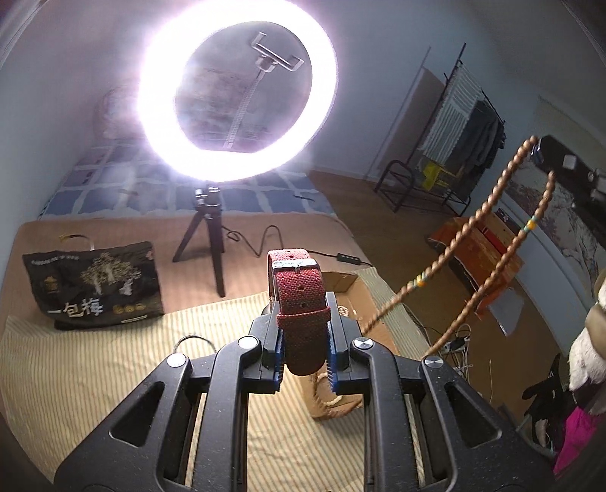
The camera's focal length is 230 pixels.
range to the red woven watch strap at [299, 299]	0.088m
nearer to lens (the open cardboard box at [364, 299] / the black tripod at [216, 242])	The black tripod
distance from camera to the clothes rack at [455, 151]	1.811m
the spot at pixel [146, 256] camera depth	0.265m
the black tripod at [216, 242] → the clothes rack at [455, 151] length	2.330m
